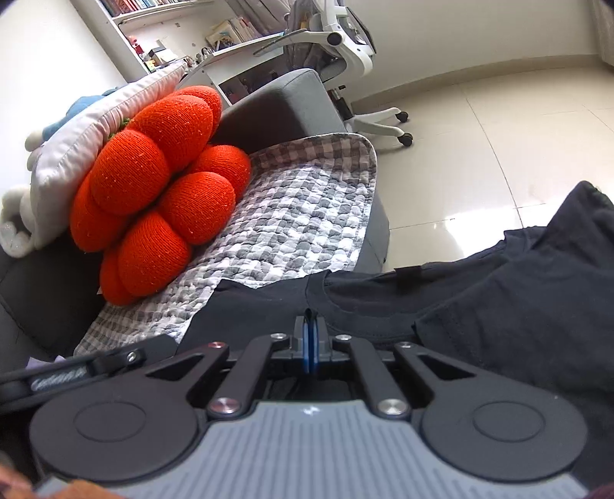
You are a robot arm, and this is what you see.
Measured in 3D, the distance from the white office chair at [345, 42] to the ribbed neckline at [357, 326] is 107cm.
The estimated depth of the grey sofa at [292, 100] from the camera is 44cm.
The photo places point [296, 35] at a depth of 83cm.
The white office chair at [345, 42] is at a depth of 83cm.
Looking at the cushion at [161, 192] and the ribbed neckline at [357, 326], the one further back is the cushion.
The white padded pillow at [77, 154] sits 30cm from the camera.
The T-shirt at [499, 307] sits 12cm from the camera.
The distance between the camera and the pale tiled floor at [499, 134] comes out to 87cm.
